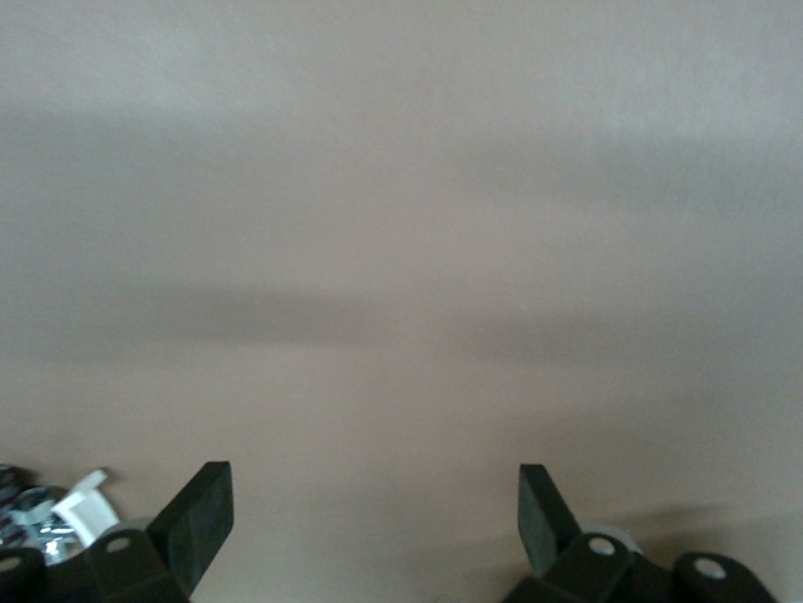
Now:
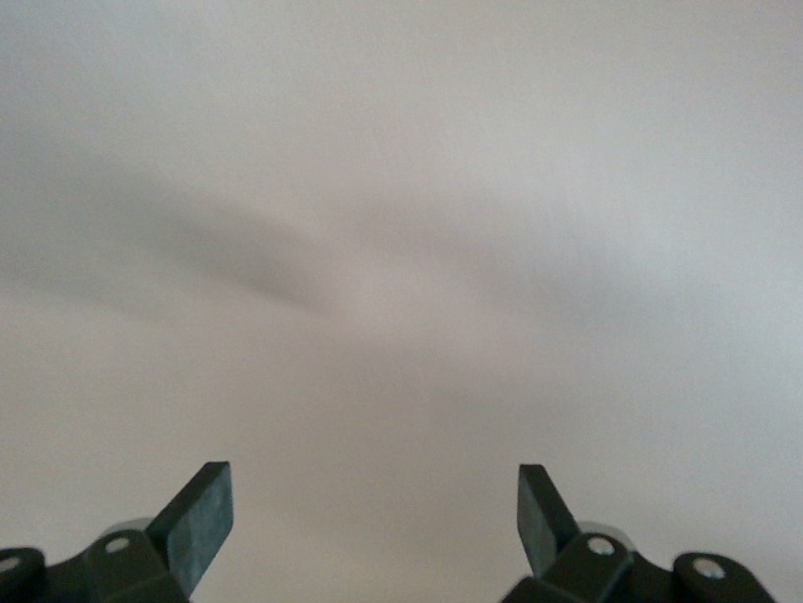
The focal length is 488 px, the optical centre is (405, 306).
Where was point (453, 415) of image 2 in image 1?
[580, 350]
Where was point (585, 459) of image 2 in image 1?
[745, 358]
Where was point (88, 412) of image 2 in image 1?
[263, 433]
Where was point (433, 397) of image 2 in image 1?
[553, 338]
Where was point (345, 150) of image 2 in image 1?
[390, 136]
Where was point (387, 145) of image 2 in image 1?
[424, 117]
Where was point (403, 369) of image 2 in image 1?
[514, 320]
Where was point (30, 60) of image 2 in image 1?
[139, 167]
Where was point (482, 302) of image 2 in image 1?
[569, 230]
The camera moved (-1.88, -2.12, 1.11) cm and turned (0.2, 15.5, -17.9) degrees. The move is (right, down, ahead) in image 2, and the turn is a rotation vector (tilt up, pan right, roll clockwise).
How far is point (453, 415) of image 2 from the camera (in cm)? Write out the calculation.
Same point in image 1: (580, 350)
Lens distortion: small
Without the rotation = (580, 350) rotated by (-0.2, -15.5, 17.9) degrees = (422, 379)
Parallax in y = 379 - 415 = -36 px
Pixels from centre = 379 - 306 = 73 px
Depth = (focal length * move down - pixels from centre * move ahead) / parallax = (488 * (-2.12) - 73 * 1.11) / (-36) = (-1034.56 - 81.03) / (-36) = -1115.59 / (-36) = 31.0 cm
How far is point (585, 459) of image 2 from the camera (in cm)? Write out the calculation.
Same point in image 1: (745, 358)
Lens distortion: small
Without the rotation = (745, 358) rotated by (-0.2, -15.5, 17.9) degrees = (551, 424)
Parallax in y = 424 - 459 = -35 px
Pixels from centre = 424 - 306 = 118 px
Depth = (focal length * move down - pixels from centre * move ahead) / parallax = (488 * (-2.12) - 118 * 1.11) / (-35) = (-1034.56 - 130.98) / (-35) = -1165.54 / (-35) = 33.3 cm
